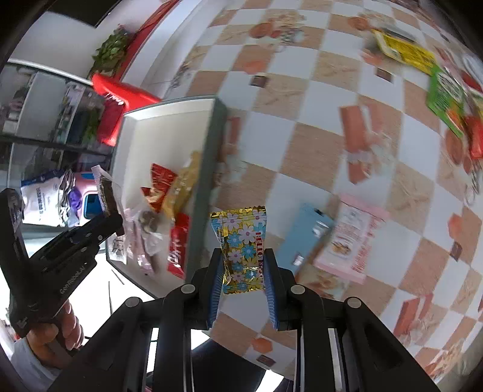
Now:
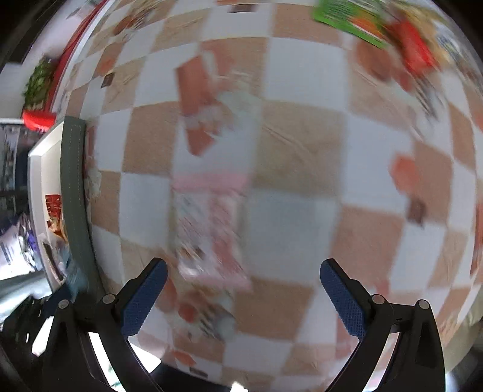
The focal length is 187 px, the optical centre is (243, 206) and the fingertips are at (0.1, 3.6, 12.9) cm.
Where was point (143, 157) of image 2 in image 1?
[306, 168]
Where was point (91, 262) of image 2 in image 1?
[199, 243]
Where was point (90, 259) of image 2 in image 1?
[199, 239]
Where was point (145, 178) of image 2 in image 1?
[306, 186]
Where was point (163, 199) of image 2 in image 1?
[318, 206]
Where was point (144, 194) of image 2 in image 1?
[299, 197]
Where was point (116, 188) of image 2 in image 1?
[266, 184]
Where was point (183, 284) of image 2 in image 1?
[308, 276]
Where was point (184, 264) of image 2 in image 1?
[327, 257]
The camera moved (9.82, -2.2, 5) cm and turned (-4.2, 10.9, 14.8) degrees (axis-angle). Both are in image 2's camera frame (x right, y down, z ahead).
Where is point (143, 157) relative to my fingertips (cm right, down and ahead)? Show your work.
Match in image 1: (306, 168)
Lens distortion: too large to triangulate
Depth ≈ 13.4 cm
Right of the camera ≈ -8.2 cm
Down from the camera ≈ -4.0 cm
From the fingertips = (right, down, depth) − fingertips = (-8.2, -4.0, 13.4) − (0.1, 3.6, 12.9) = (-8.3, -7.6, 0.5) cm
Between the fingers? no
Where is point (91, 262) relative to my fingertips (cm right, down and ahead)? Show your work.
Match in image 1: (199, 243)
Lens distortion: too large to triangulate
Depth ≈ 16.4 cm
Right of the camera ≈ -18.6 cm
Down from the camera ≈ 7.0 cm
From the fingertips = (right, down, depth) − fingertips = (-18.6, 7.0, 16.4) − (0.1, 3.6, 12.9) = (-18.7, 3.4, 3.5) cm
Between the fingers? no
